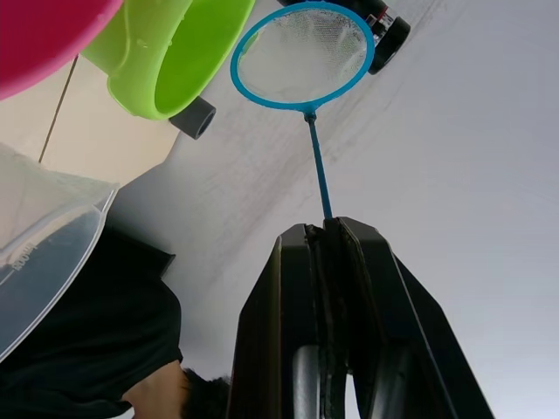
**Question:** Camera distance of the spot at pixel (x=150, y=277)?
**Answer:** 83.0 centimetres

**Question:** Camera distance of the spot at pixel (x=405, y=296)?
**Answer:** 6.2 centimetres

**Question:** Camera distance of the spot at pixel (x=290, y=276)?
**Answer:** 6.5 centimetres

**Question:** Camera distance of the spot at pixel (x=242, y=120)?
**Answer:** 67.1 centimetres

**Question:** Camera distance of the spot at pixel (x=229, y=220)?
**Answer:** 79.2 centimetres

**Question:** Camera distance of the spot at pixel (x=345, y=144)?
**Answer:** 63.1 centimetres

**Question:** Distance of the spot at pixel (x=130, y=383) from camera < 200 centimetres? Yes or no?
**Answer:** yes

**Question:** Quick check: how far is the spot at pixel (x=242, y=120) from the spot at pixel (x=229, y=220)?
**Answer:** 23.9 centimetres

